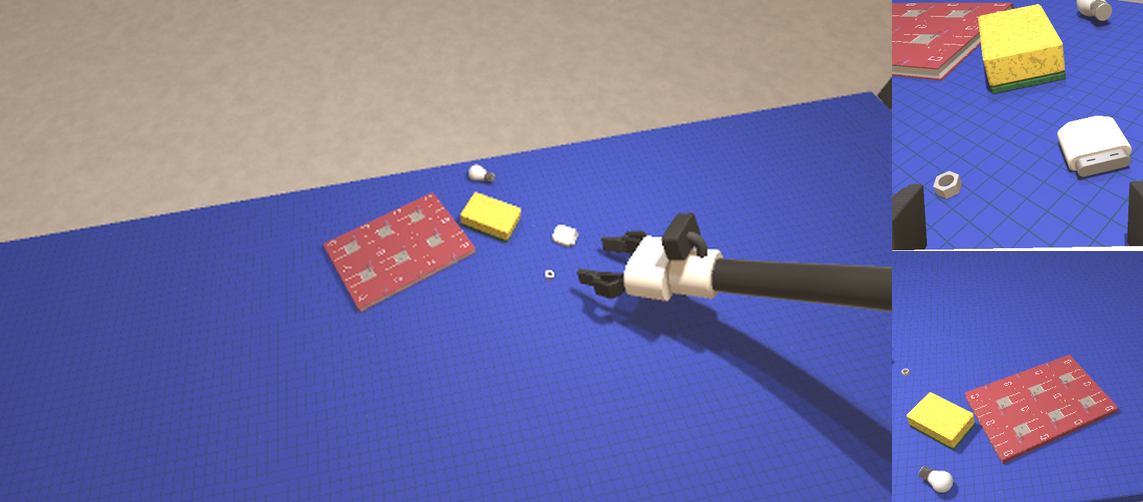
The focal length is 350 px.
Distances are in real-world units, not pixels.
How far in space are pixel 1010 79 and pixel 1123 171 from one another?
0.12 metres

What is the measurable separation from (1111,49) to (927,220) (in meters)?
0.20

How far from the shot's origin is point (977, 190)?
0.631 ft

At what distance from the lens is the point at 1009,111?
0.808 feet

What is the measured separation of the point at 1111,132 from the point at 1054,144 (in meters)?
0.04

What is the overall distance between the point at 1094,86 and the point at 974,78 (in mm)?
101

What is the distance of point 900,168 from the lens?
0.713 feet

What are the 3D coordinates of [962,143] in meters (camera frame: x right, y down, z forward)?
(-0.035, 0.012, 0.227)

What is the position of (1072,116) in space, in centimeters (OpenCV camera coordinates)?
(3.6, -0.6, 23.0)

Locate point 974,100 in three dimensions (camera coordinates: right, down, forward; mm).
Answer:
(-32, -19, 266)

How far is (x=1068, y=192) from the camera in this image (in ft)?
0.59

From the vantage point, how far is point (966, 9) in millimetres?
401

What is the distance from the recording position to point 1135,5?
36.1 centimetres

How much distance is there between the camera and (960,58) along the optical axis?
323mm

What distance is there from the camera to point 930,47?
1.085 ft

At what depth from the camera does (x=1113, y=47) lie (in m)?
0.30
